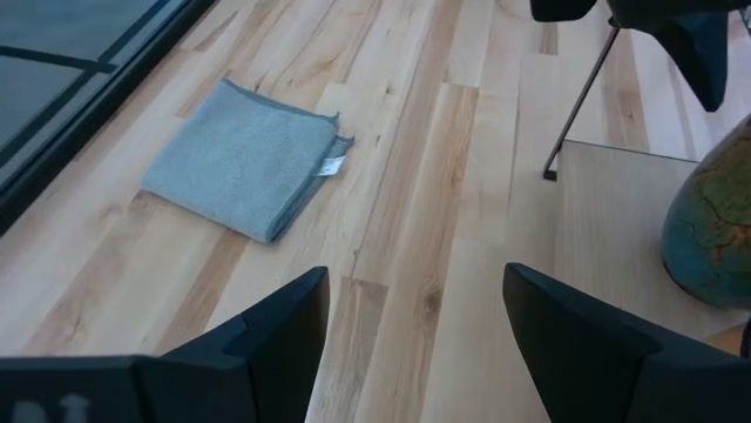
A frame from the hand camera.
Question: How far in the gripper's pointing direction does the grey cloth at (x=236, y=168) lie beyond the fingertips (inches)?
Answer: 10.4

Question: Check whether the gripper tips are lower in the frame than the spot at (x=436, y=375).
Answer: no

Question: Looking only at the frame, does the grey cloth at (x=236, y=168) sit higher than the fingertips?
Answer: yes

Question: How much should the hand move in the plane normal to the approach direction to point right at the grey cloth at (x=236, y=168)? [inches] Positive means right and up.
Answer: -5.9, -1.1

